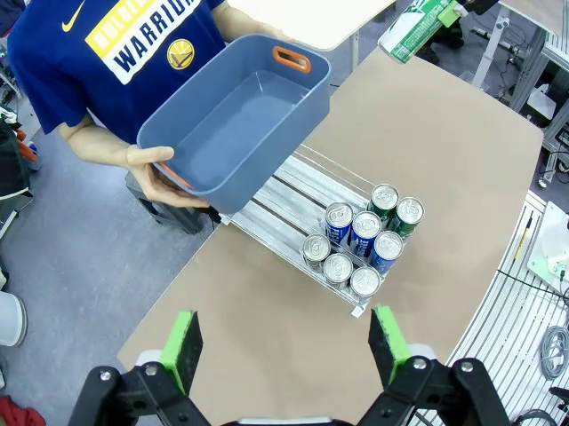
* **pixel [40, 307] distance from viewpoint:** 1649 millimetres
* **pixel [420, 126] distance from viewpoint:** 769 millimetres
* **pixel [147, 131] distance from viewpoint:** 467 millimetres
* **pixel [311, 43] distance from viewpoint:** 941 millimetres
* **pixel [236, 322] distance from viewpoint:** 658 millimetres
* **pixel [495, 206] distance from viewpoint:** 664 millimetres
